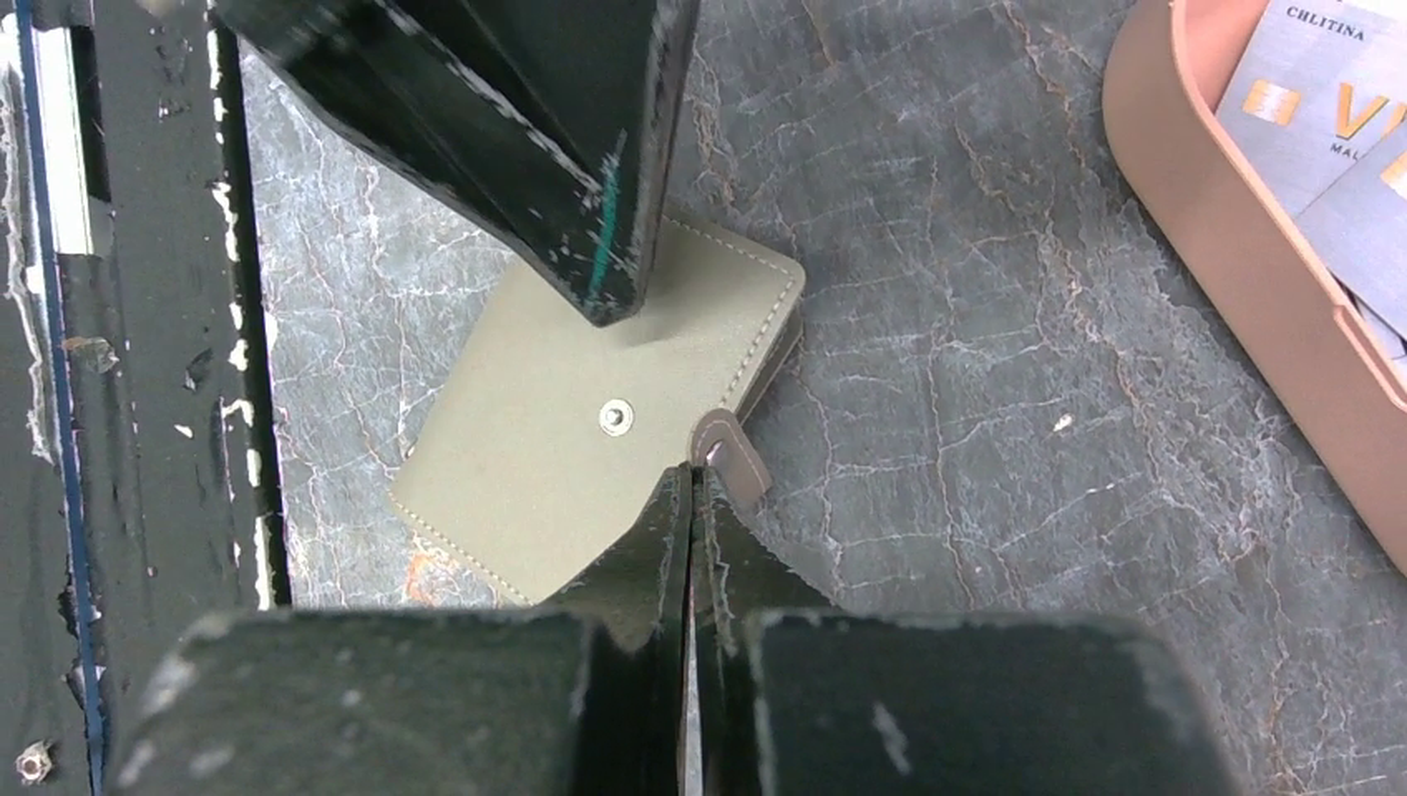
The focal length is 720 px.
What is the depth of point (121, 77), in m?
0.22
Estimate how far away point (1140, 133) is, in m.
0.17
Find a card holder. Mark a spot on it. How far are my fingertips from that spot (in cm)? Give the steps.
Where the fingertips would meet: pixel (692, 481), depth ~ 15.0 cm
Card holder: pixel (578, 405), depth ~ 17.4 cm
Ahead = object depth - fingertip depth = 17.4 - 15.0 = 2.4 cm
Right of the fingertips ~ -2.8 cm
Down from the fingertips ~ -1.6 cm
Total distance = sqrt(ahead**2 + right**2 + down**2) = sqrt(2.4**2 + (-2.8)**2 + (-1.6)**2) = 4.0 cm
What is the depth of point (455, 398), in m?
0.18
